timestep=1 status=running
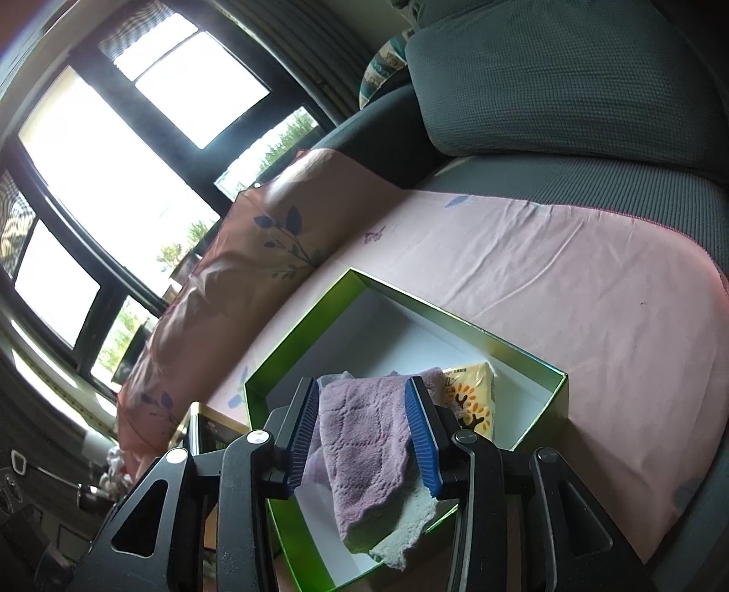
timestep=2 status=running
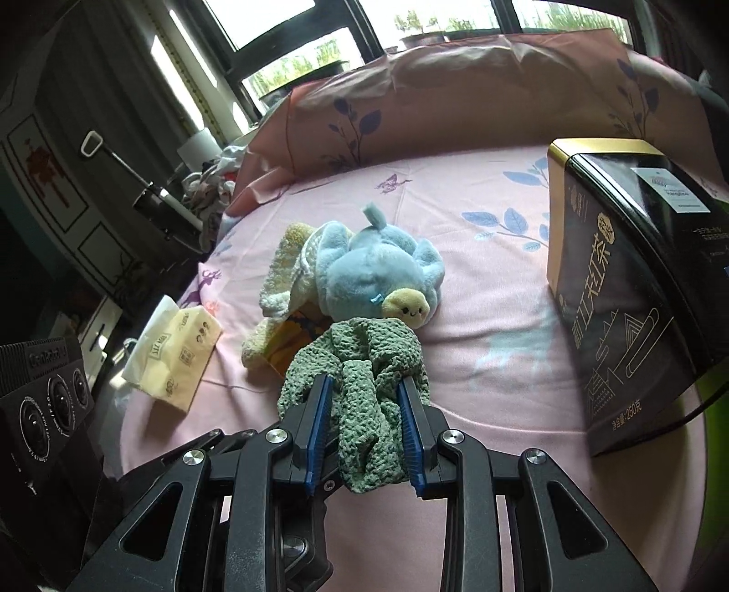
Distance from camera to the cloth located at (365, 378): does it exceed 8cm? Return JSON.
{"estimate": true}
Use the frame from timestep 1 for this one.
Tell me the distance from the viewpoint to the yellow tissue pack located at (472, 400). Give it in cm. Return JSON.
{"estimate_cm": 18.7}
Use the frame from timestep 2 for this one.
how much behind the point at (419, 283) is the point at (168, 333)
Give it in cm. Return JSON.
{"estimate_cm": 10.8}
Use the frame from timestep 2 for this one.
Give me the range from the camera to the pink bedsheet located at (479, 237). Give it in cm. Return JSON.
{"estimate_cm": 26.2}
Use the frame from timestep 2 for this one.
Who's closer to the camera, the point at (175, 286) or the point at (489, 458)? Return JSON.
{"estimate": "point at (489, 458)"}
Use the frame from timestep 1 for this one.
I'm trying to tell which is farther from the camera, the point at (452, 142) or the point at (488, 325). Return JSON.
{"estimate": "point at (452, 142)"}
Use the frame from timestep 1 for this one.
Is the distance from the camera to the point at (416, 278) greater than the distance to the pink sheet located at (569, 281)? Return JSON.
{"estimate": true}
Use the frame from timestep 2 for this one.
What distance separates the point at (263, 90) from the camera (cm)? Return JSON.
{"estimate_cm": 101.4}
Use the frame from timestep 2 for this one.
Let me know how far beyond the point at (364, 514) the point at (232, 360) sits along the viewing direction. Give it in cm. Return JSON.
{"estimate_cm": 13.6}
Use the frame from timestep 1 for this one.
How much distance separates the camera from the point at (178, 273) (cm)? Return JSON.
{"estimate_cm": 119.7}
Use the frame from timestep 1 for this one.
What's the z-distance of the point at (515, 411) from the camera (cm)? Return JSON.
{"estimate_cm": 18.0}
